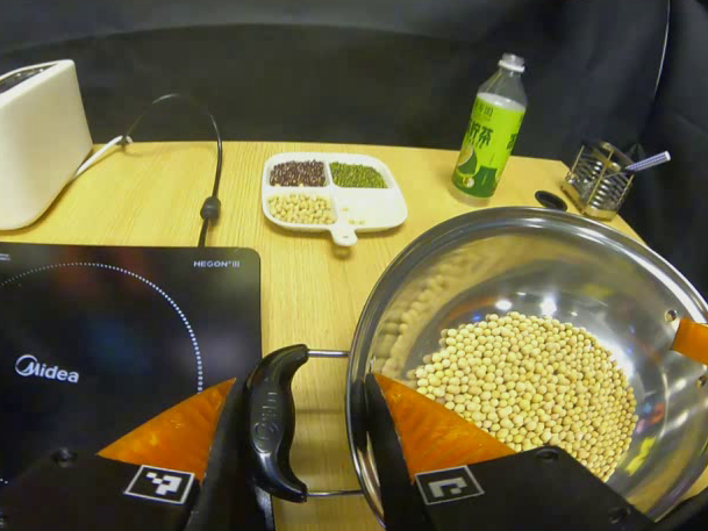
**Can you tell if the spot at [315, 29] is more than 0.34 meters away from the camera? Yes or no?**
yes

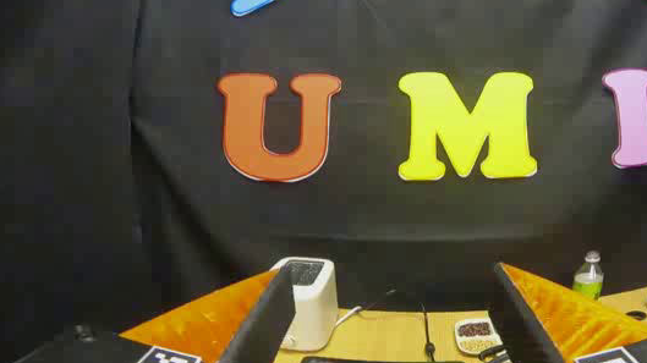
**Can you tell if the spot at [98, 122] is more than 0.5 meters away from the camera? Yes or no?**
yes

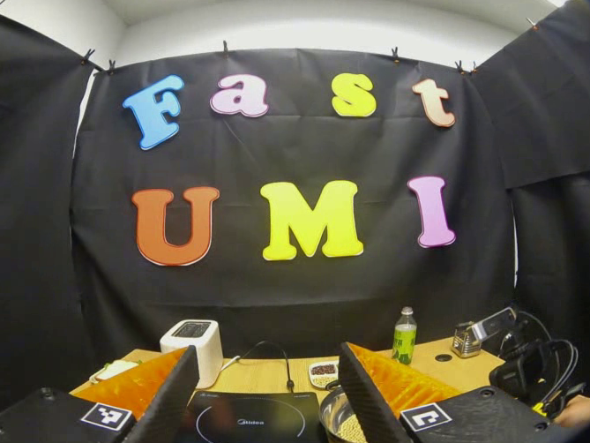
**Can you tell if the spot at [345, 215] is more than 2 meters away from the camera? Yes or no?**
no

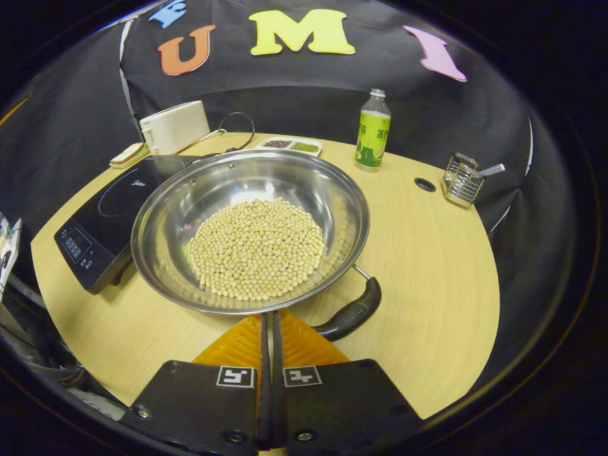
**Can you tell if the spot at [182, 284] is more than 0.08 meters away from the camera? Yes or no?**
yes

